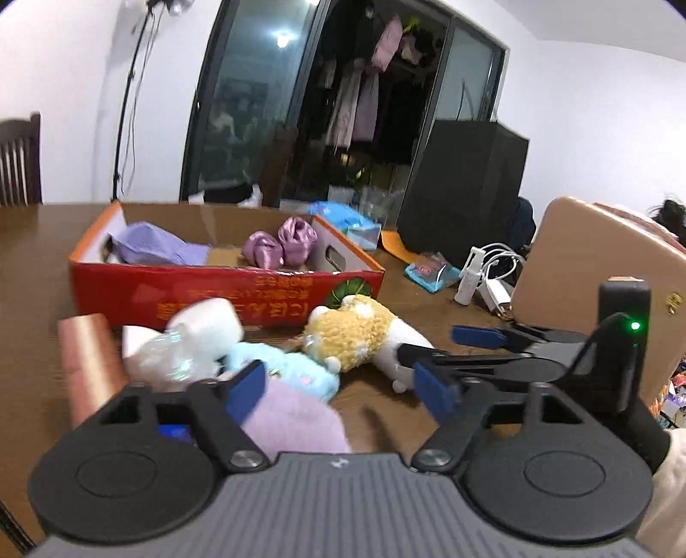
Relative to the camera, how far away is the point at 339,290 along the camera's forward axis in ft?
1.09

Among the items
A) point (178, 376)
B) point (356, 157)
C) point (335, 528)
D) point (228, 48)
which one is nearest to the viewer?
point (335, 528)

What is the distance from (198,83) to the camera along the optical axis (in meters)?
1.44

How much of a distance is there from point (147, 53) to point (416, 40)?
236.7cm

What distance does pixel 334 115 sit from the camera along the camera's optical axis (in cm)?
296.0

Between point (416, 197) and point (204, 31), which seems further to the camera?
point (204, 31)

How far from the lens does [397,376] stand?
11.03 inches

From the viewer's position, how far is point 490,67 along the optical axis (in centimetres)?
210.4

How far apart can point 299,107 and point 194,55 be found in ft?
2.53

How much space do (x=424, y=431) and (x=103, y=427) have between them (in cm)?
24.2

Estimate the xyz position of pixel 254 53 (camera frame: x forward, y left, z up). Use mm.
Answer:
(1554, 544, 1454)

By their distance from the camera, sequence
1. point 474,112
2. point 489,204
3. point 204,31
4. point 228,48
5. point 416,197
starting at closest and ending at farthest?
point 489,204, point 416,197, point 204,31, point 228,48, point 474,112

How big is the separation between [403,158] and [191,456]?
362.7 cm

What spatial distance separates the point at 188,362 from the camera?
186 mm

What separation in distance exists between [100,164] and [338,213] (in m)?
1.69

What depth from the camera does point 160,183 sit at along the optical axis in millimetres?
1605

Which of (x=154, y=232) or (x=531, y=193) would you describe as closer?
(x=154, y=232)

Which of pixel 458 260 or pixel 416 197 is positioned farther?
pixel 416 197

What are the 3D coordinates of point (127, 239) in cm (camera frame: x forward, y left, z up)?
(33.5, 27.0, 5.9)

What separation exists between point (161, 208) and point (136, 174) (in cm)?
151.0

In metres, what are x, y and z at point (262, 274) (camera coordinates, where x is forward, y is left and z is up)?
(0.285, 0.073, 0.011)

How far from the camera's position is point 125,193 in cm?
149.7

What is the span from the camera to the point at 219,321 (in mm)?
242
